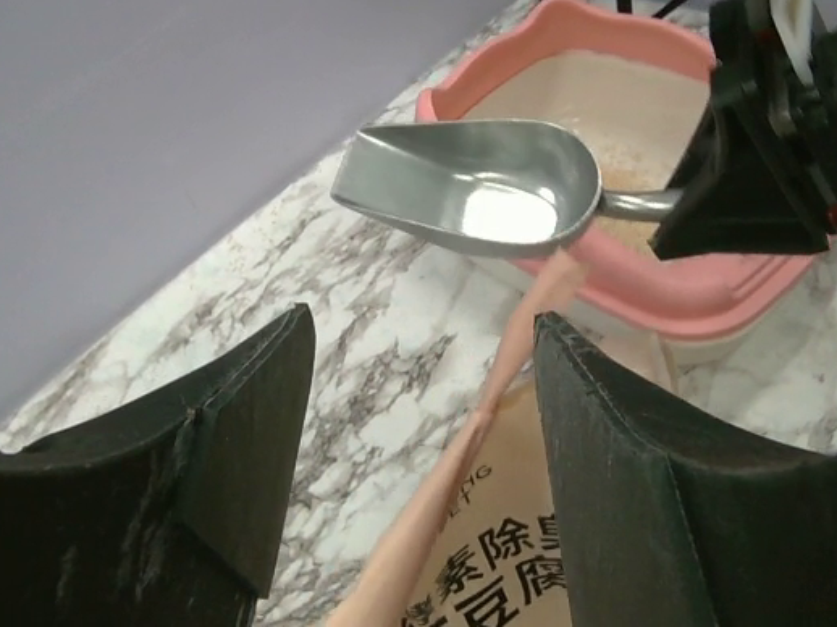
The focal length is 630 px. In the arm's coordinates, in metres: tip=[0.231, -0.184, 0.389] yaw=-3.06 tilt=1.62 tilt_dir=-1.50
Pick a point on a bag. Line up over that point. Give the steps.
Bag: at (471, 558)
Where the gripper would land: (528, 564)
Error right in the picture ≈ -0.024 m
Error up in the picture ≈ 0.000 m
Picture right, in the arm's axes = (cos(yaw), sin(yaw)) = (cos(-3.06), sin(-3.06)) = (-0.997, -0.082)
Picture up, in the arm's axes = (-sin(yaw), cos(yaw)) = (0.082, -0.997)
Move = error right * picture right + error up * picture up = -0.024 * (-0.997, -0.082) + 0.000 * (0.082, -0.997) = (0.024, 0.002) m
Target = tip + move = (0.231, -0.184) + (0.024, 0.002) = (0.255, -0.182) m
Distance to move = sqrt(0.024^2 + 0.002^2) = 0.024 m
Lined up already (within 0.02 m)? 0.024 >= 0.02, so no
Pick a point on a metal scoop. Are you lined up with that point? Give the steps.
Metal scoop: at (488, 189)
Where the gripper would land: (528, 564)
Error right in the picture ≈ 0.002 m
Error up in the picture ≈ 0.181 m
Picture right, in the arm's axes = (cos(yaw), sin(yaw)) = (cos(-3.06), sin(-3.06)) = (-0.997, -0.082)
Picture up, in the arm's axes = (-sin(yaw), cos(yaw)) = (0.082, -0.997)
Move = error right * picture right + error up * picture up = 0.002 * (-0.997, -0.082) + 0.181 * (0.082, -0.997) = (0.013, -0.181) m
Target = tip + move = (0.231, -0.184) + (0.013, -0.181) = (0.244, -0.365) m
Distance to move = sqrt(0.013^2 + (-0.181)^2) = 0.181 m
Lined up (within 0.02 m)? 0.181 >= 0.02, so no
